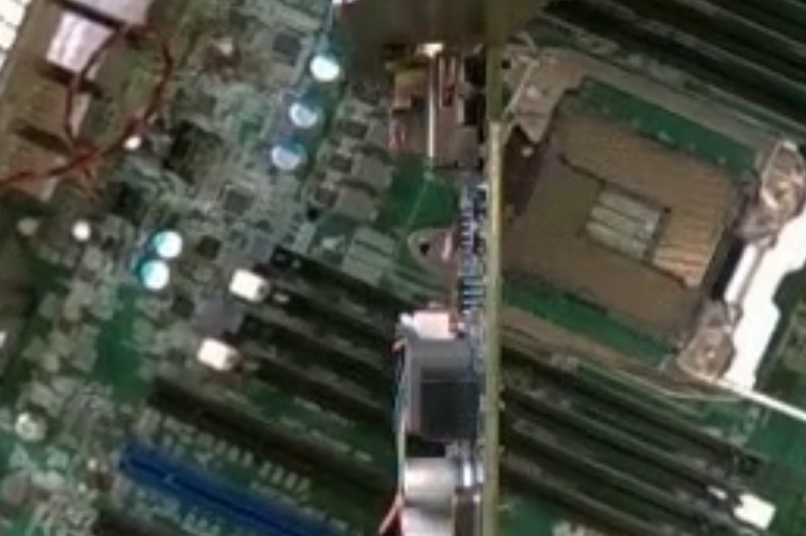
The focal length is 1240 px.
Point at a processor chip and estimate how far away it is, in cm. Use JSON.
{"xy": [622, 220], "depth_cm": 33.8}
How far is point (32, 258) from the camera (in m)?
0.352
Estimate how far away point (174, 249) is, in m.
0.342
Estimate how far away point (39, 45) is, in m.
0.321
